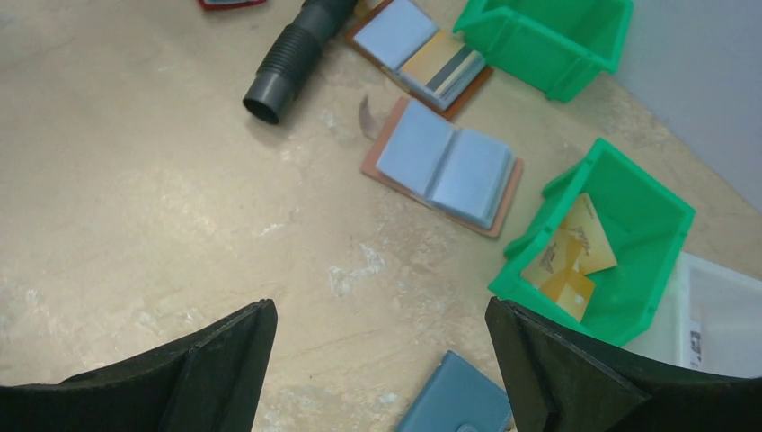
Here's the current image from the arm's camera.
Please report the distance between the lens and the white bin at x=710, y=305.
A) 19.0 centimetres
B) 41.4 centimetres
B
Would you say the white bin at x=710, y=305 is left or right of the gripper?
A) right
B) left
A
